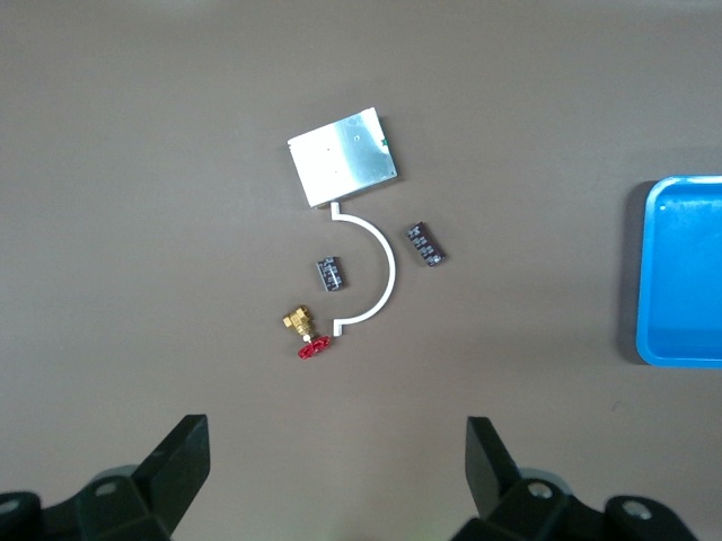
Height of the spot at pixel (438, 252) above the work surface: 2.3 cm.
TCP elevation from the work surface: 49.8 cm.
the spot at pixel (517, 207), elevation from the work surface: 0.0 cm.
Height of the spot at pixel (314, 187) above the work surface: 3.8 cm.
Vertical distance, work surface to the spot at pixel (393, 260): 2.1 cm.
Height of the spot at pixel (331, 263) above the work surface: 1.9 cm.
